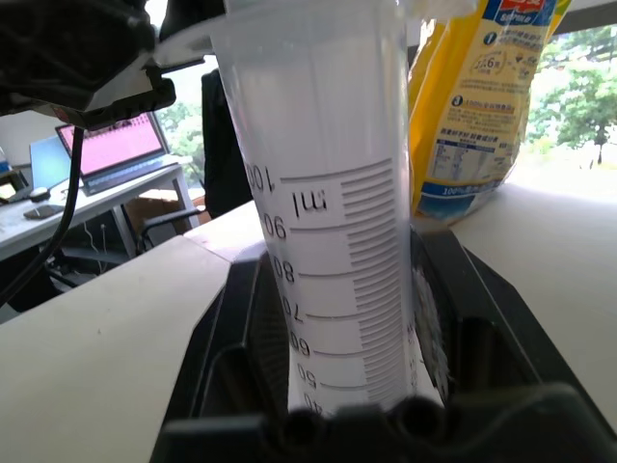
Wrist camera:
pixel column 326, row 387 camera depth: 92 millimetres
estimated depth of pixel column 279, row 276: 84 millimetres
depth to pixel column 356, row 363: 87 millimetres
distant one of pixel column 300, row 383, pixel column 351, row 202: pixel column 300, row 383
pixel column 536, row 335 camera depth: 67 millimetres
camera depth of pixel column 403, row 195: 78 millimetres
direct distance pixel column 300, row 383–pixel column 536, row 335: 53 millimetres
